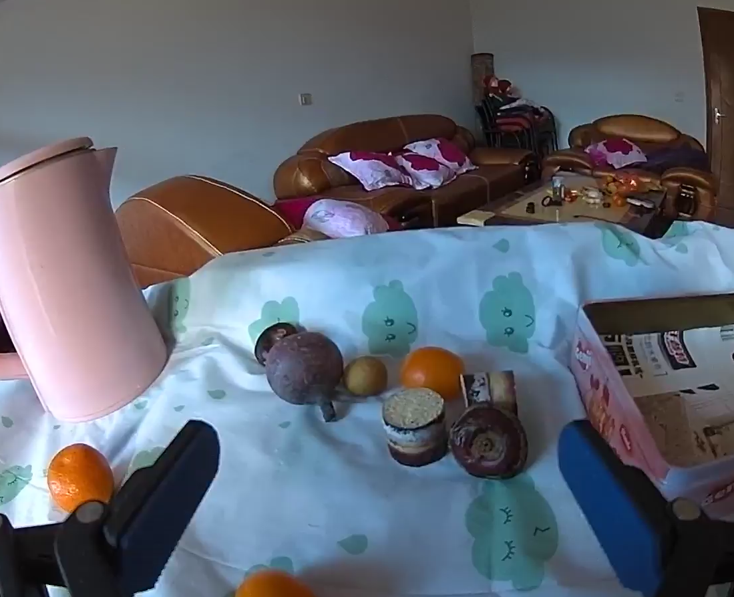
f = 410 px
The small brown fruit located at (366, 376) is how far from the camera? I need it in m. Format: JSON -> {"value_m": 0.261}
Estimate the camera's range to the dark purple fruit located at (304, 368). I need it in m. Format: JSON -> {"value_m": 0.246}
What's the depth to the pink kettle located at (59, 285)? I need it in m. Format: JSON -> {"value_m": 0.247}
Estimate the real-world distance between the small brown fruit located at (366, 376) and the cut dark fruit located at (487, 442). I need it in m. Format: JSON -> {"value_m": 0.097}
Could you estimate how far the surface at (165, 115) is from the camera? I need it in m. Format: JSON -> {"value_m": 1.995}
